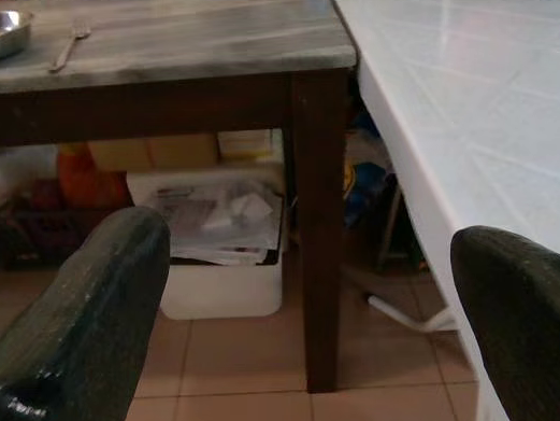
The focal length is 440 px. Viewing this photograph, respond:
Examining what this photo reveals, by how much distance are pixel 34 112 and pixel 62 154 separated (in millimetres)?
672

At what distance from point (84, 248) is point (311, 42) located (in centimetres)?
43.1

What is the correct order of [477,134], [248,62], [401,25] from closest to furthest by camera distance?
[477,134] → [248,62] → [401,25]

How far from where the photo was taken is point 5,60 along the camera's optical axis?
0.485 meters

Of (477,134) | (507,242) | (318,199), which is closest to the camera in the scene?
(507,242)

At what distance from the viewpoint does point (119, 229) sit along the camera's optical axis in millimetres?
86

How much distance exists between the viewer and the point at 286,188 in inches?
41.99

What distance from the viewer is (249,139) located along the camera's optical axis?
1095mm

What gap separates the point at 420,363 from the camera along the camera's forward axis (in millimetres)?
908

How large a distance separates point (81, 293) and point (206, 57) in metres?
0.415

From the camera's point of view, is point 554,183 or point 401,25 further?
point 401,25

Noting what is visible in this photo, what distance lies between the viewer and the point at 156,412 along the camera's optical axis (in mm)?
888

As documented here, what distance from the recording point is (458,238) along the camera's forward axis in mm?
101

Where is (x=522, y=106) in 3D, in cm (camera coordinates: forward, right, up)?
(30.9, 17.8, 7.6)

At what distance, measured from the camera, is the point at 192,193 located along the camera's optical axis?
1024 mm

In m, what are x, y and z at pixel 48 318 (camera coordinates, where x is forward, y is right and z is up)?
(0.062, -0.033, -0.015)

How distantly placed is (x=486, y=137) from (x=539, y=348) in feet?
0.771

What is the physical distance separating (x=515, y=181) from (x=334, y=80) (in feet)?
0.854

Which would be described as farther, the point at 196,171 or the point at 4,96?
the point at 196,171

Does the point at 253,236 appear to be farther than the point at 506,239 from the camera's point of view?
Yes

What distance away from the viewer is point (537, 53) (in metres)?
0.396

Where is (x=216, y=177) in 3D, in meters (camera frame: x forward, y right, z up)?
(1.032, -0.151, 0.080)

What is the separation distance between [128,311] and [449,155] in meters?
0.231
